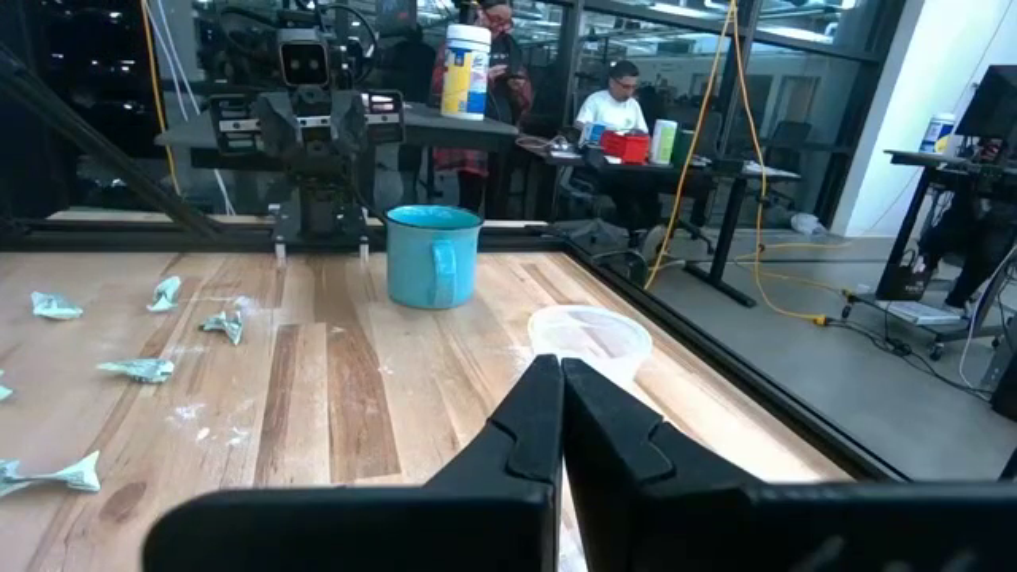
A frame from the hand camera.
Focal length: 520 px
Q1. Would a 50 millimetres slot accommodate the teal mug near [433, 231] widthwise?
A1. No.

Q2. In this image, which is closer: the teal mug near [433, 231] or the container near [467, 38]?
A2. The teal mug.

